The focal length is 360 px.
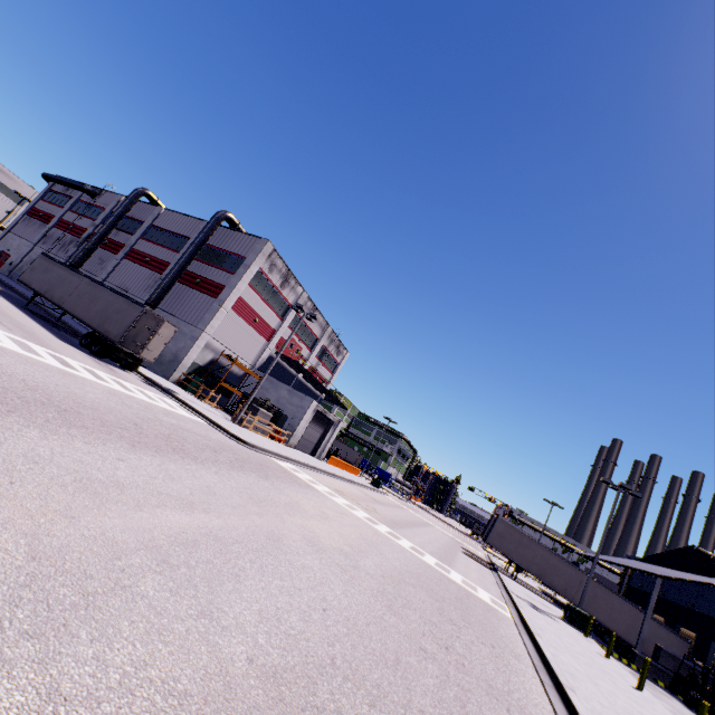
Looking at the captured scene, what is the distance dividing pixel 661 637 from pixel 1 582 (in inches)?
1624

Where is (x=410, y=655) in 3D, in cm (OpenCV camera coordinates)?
(96, 539, 648)

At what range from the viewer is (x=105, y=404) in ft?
37.7

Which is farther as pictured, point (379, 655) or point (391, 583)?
point (391, 583)

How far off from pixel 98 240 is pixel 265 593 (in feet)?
145

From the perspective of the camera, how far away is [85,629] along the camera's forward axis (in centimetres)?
326

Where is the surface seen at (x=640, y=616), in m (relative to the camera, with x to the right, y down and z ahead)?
(22.58, 20.62, 28.50)

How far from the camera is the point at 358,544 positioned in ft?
41.0

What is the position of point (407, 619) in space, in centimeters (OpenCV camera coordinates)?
(113, 595, 812)

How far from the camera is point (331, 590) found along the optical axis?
7293mm

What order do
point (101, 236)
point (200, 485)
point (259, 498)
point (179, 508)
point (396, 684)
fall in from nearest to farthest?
point (396, 684) → point (179, 508) → point (200, 485) → point (259, 498) → point (101, 236)

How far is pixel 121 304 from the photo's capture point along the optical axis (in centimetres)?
2220

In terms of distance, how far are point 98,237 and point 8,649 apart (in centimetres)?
4523

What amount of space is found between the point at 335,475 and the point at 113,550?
29.8 metres

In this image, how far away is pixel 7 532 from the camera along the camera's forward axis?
3.87m

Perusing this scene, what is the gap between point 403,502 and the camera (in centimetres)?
6281

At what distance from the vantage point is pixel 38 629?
301 centimetres

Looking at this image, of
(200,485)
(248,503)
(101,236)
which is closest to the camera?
(200,485)

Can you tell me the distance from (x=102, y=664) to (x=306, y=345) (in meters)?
41.3

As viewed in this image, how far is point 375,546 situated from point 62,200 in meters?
58.9

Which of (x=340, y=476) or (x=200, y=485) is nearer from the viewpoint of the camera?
(x=200, y=485)

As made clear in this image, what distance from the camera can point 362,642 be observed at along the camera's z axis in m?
5.92
